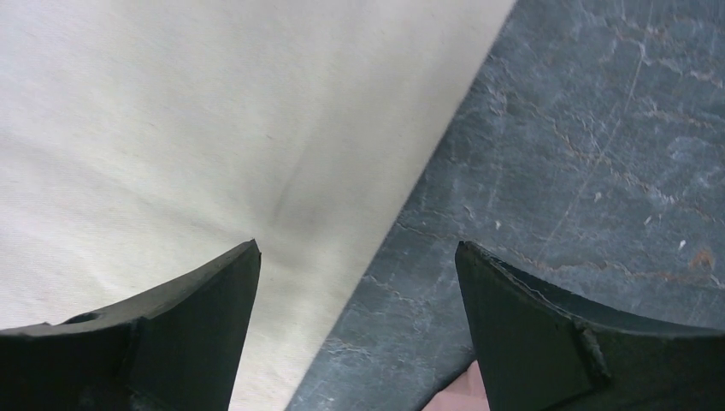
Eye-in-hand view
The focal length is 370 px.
Q1. Pixel column 138, row 198 from pixel column 492, row 300, distance? Answer in metres.
A1. Roughly 0.140m in a straight line.

Q2. Is pixel column 234, row 205 nearer to the point the photo was taken from than pixel column 721, row 167? Answer yes or no.
A2. yes

Q3. Say the depth of pixel column 138, row 198. Answer in metres.
A3. It's roughly 0.150m from the lens.

Q4. Distance between pixel column 594, row 244 and pixel column 159, row 235 please
Answer in metres.
A4. About 0.220m.

